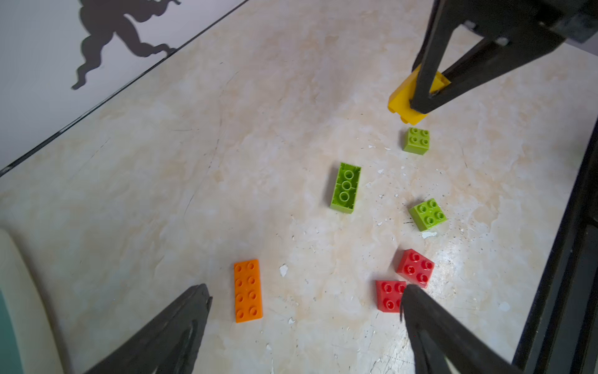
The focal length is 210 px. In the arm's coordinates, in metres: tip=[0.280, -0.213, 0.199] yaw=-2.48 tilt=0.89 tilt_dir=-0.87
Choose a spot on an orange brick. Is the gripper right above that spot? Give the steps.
Orange brick: pixel (248, 283)
Where the gripper would land: (308, 285)
Error right in the picture: about -0.076 m
Error up in the picture: about 0.002 m
Picture right, in the arm's axes = (cos(yaw), sin(yaw)) = (cos(-2.48), sin(-2.48)) = (-0.789, -0.614)
Picture up, in the arm's axes = (-sin(yaw), cos(yaw)) = (0.614, -0.789)
Move = error right * picture right + error up * picture up = -0.076 * (-0.789, -0.614) + 0.002 * (0.614, -0.789) = (0.061, 0.045) m
New position = tip + move = (0.280, -0.213) + (0.061, 0.045) = (0.341, -0.168) m
Distance to move = sqrt(0.061^2 + 0.045^2) = 0.076 m
Lined up (within 0.02 m)? 0.076 >= 0.02, so no
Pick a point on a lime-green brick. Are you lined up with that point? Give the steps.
Lime-green brick: pixel (347, 178)
Where the gripper would land: (308, 285)
Error right in the picture: about 0.061 m
Error up in the picture: about 0.135 m
Picture right, in the arm's axes = (cos(yaw), sin(yaw)) = (cos(-2.48), sin(-2.48)) = (-0.789, -0.614)
Picture up, in the arm's axes = (-sin(yaw), cos(yaw)) = (0.614, -0.789)
Move = error right * picture right + error up * picture up = 0.061 * (-0.789, -0.614) + 0.135 * (0.614, -0.789) = (0.035, -0.144) m
New position = tip + move = (0.280, -0.213) + (0.035, -0.144) = (0.315, -0.357) m
Distance to move = sqrt(0.035^2 + (-0.144)^2) = 0.148 m
Lined up (within 0.02 m)? 0.148 >= 0.02, so no
